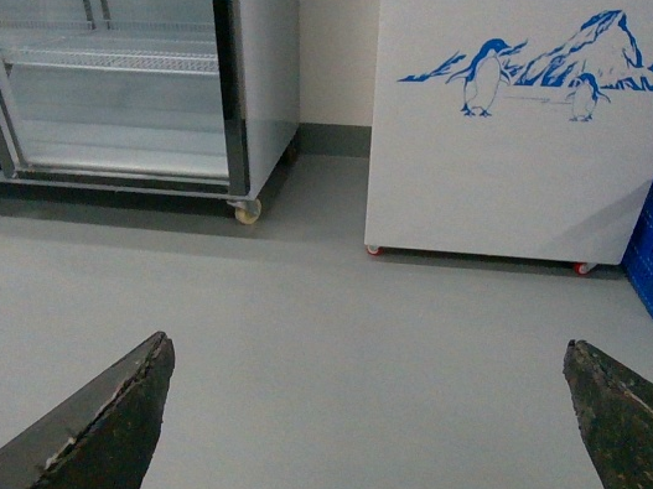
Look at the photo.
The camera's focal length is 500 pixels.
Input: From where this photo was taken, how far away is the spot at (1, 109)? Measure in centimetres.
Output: 100.6 centimetres.
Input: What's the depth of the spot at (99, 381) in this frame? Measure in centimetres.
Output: 8.1 centimetres.
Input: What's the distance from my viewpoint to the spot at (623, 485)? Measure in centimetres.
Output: 8.2 centimetres.
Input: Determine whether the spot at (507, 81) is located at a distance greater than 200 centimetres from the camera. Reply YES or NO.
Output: NO.
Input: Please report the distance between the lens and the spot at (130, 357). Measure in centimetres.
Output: 8.8 centimetres.
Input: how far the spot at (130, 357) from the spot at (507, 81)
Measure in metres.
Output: 0.862 metres.
